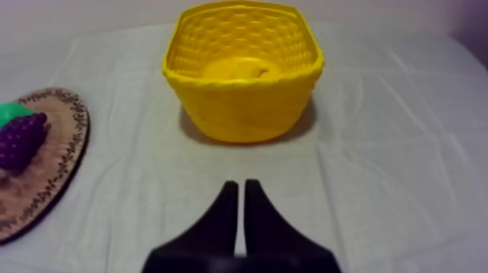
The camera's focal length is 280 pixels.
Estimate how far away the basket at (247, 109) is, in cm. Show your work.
Physical span ~ 16.6 cm
Edge pixels: (162, 71), (322, 71)
Span in pixels = 322 - 162 = 160 px
Depth = focal length * physical span / span in pixels = 280 * 16.6 / 160 = 29.1 cm
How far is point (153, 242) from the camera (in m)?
0.257
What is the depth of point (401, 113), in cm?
38.8
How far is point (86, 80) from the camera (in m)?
0.441
